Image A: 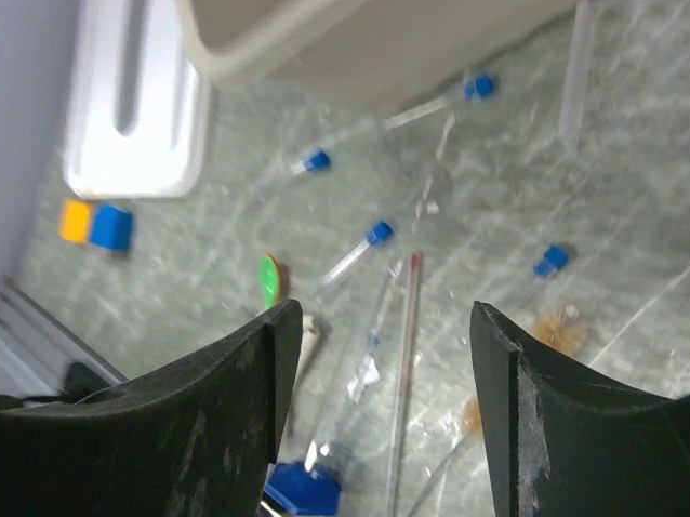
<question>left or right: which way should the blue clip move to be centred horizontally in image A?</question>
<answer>left</answer>
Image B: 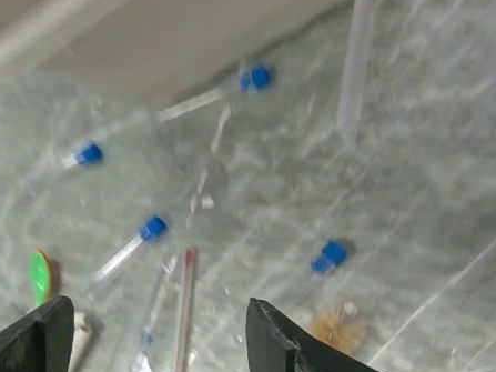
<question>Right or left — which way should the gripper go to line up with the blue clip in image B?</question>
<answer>right</answer>
